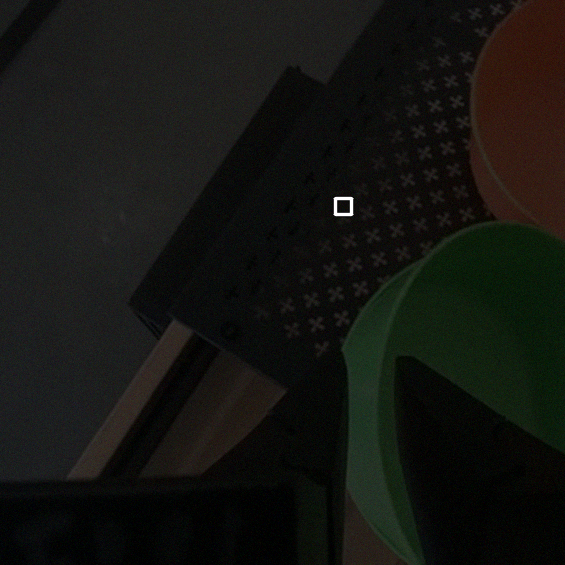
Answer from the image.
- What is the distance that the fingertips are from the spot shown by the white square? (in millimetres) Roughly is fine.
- 140 millimetres
